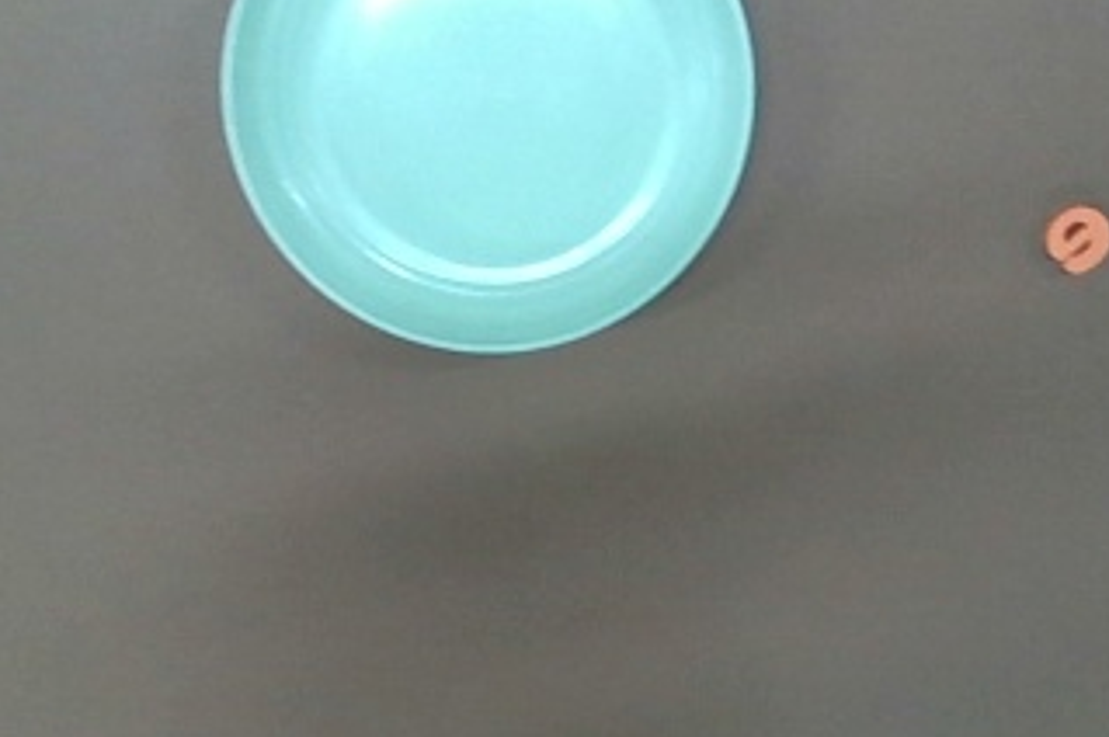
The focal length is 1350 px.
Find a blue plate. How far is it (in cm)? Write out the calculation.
Pixel: (488, 53)
Edges: (224, 85), (752, 85)
Size in the image = 752 - 224 = 528 px
Actual size ≈ 19.8 cm
Distance = focal length * actual size / size in the image = 1350 * 19.8 / 528 = 50.6 cm
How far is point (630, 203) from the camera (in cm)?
52.6
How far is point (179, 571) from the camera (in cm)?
56.5
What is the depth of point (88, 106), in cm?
52.5
